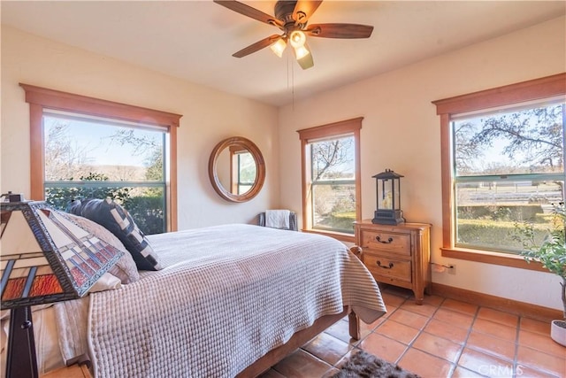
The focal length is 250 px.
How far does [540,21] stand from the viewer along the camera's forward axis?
216cm

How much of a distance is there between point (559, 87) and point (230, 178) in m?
3.51

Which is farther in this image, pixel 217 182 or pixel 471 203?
pixel 217 182

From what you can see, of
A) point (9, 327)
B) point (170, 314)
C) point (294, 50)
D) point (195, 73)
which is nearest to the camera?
point (9, 327)

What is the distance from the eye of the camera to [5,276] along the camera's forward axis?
0.59m

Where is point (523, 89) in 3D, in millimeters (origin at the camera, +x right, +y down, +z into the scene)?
(2144, -885, 2275)

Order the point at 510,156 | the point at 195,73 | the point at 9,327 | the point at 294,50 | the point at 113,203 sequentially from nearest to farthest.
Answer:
1. the point at 9,327
2. the point at 113,203
3. the point at 294,50
4. the point at 510,156
5. the point at 195,73

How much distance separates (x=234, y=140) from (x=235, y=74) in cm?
91

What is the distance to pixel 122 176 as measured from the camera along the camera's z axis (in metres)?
2.81

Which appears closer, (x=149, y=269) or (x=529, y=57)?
(x=149, y=269)

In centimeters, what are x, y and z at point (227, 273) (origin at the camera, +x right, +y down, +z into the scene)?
(-27, 42, 125)

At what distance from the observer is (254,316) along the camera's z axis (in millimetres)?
1276

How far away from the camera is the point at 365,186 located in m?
3.32

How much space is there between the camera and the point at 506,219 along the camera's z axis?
96.7 inches

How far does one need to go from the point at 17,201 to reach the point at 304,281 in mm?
1320

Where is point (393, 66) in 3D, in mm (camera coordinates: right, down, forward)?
(1269, -1406, 2936)

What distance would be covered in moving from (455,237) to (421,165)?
839mm

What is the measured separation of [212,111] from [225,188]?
1073 mm

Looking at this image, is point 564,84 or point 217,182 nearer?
point 564,84

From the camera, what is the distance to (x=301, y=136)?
3.99 meters

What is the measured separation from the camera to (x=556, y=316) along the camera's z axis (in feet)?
7.00

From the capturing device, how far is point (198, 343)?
3.54 feet

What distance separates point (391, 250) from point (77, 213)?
2676mm
